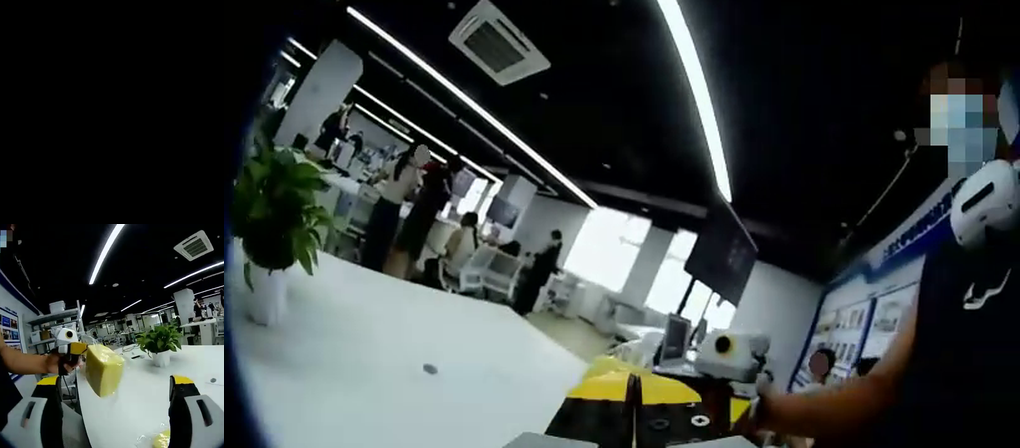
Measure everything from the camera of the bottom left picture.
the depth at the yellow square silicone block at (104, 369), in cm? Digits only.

14

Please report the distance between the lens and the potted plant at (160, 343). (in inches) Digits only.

23

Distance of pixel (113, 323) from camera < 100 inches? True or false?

False

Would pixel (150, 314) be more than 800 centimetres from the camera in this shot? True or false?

False

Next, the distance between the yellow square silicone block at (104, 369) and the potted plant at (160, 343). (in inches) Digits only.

21

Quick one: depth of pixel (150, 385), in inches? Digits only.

20

